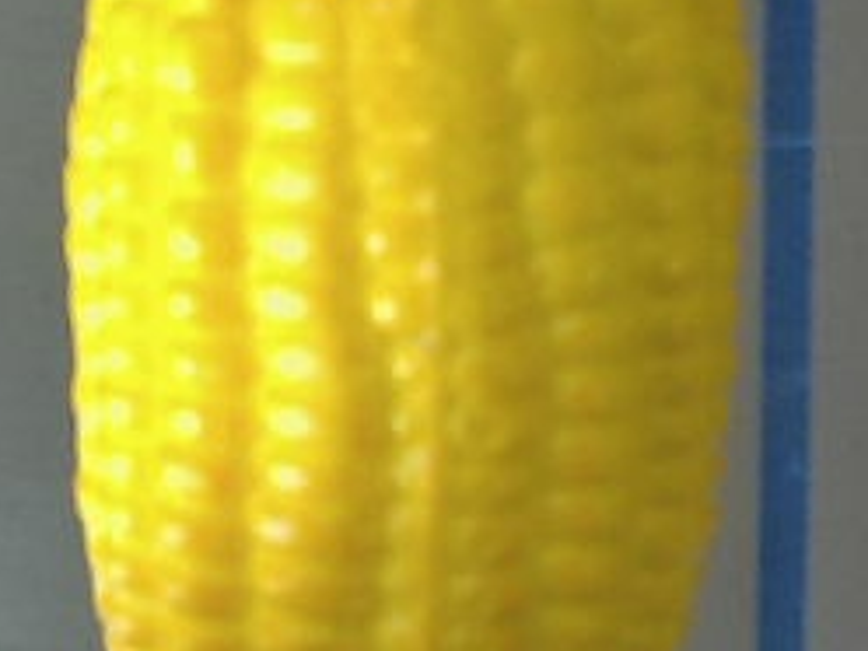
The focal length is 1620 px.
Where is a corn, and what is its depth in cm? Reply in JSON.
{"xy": [407, 124], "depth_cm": 11.0}
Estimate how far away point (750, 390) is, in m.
0.308
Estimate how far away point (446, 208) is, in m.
0.110
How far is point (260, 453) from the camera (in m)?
0.114
